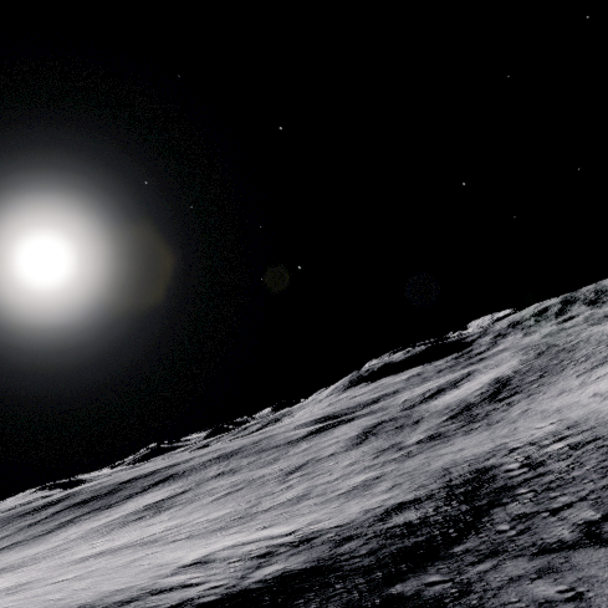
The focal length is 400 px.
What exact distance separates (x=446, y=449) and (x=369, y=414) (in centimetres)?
4519

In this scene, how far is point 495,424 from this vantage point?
117 ft

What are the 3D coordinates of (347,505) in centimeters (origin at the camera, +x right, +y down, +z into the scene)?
(284, 1251, 2512)

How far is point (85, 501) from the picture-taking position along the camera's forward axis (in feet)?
266

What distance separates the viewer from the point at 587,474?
18.9 meters

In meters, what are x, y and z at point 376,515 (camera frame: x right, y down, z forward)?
(4.03, 11.47, 21.83)

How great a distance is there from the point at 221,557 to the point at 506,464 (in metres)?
16.9

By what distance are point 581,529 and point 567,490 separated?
398 cm

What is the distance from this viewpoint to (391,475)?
29409 millimetres

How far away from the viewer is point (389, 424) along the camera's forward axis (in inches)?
2165

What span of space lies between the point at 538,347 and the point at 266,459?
55.2 metres

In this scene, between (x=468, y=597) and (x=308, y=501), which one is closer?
(x=468, y=597)

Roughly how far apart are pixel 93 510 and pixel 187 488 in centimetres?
2025

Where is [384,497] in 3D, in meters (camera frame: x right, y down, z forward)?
(5.07, 11.88, 24.51)

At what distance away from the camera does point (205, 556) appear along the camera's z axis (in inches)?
838

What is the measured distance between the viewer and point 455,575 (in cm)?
1373

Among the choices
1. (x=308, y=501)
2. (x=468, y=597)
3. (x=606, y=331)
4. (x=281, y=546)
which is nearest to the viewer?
(x=468, y=597)

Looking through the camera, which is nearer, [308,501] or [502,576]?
[502,576]

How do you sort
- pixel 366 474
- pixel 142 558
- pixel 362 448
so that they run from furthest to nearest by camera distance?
pixel 362 448 → pixel 366 474 → pixel 142 558

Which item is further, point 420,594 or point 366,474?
point 366,474

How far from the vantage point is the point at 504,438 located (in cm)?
3005

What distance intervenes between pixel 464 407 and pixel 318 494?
88.3 feet

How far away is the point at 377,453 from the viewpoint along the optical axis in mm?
39533
